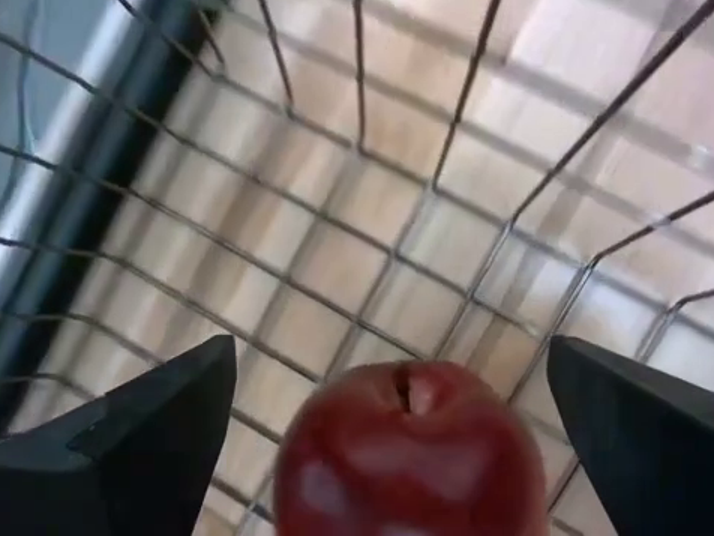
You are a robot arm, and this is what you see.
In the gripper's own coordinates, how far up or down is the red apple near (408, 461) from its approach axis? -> Down 0.017 m.
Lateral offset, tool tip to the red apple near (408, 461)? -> Right 0.002 m.
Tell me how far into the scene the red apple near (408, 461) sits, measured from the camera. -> 0.102 m.
